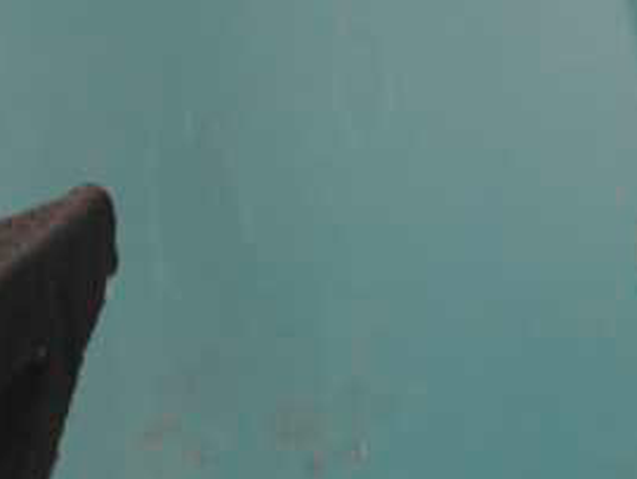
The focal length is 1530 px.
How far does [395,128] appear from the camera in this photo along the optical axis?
0.376 metres

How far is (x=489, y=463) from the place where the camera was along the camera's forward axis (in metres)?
0.338

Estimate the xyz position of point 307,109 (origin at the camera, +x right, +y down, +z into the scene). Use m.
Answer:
(-0.003, -0.032, 0.379)

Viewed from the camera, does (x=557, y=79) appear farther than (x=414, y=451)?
Yes

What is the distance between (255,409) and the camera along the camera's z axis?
13.52 inches

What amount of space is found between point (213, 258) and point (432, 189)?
55 millimetres

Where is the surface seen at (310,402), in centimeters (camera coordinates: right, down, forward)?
(-0.2, 3.6, 34.4)

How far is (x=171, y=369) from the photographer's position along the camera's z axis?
1.142 ft

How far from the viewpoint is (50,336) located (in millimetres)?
135

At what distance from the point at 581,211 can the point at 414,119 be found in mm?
47

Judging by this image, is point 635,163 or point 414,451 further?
point 635,163

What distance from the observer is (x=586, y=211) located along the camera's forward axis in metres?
0.366

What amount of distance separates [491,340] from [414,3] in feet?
0.313

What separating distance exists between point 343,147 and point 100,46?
68 millimetres

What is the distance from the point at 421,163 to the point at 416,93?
20 mm

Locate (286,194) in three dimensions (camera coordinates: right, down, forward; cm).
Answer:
(-0.8, -1.1, 36.8)

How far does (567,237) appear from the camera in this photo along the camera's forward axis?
363mm

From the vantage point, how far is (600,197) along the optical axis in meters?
0.368

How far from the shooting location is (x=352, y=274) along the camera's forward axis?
1.177ft

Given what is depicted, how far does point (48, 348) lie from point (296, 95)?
0.821 ft
